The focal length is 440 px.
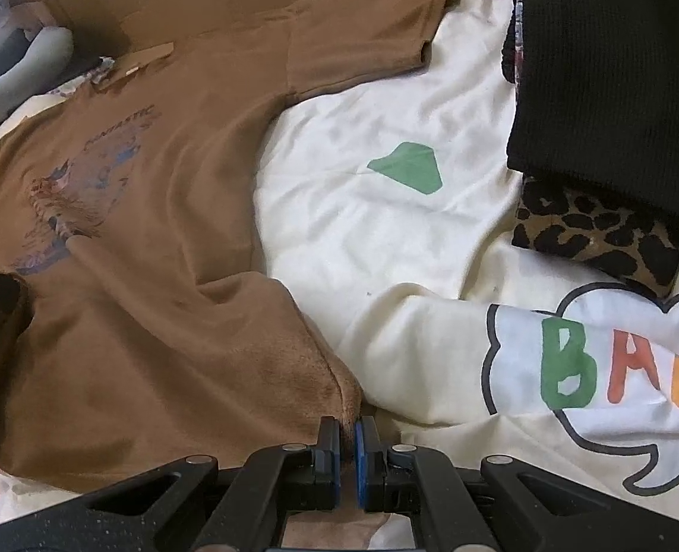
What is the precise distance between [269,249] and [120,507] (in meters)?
0.243

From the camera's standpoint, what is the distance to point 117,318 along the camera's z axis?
267 mm

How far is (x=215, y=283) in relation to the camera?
0.252m

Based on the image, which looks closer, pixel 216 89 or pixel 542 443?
pixel 542 443

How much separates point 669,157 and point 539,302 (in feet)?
0.351

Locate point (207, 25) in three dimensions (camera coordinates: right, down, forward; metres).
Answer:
(-0.225, -0.433, 0.653)

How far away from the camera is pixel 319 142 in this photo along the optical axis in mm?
351

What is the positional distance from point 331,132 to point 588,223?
21.6cm

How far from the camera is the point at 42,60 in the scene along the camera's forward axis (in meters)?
0.631

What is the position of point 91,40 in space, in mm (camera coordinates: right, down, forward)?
(-522, -515, 741)

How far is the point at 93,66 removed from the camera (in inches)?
27.67

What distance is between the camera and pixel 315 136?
0.356 m

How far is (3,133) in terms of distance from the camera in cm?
61.1

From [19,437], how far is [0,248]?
0.343 metres

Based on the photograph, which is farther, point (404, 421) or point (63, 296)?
point (63, 296)

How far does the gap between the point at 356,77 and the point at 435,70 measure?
7.3cm

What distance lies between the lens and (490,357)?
0.673ft

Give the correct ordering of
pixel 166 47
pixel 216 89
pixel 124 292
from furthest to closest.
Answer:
pixel 166 47 > pixel 216 89 > pixel 124 292

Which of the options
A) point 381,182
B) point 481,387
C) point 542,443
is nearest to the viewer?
point 542,443

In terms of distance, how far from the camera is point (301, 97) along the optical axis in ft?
1.296

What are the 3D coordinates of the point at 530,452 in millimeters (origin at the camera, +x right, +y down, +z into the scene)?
(87, 79, 178)

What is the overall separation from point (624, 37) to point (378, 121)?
20.2 cm
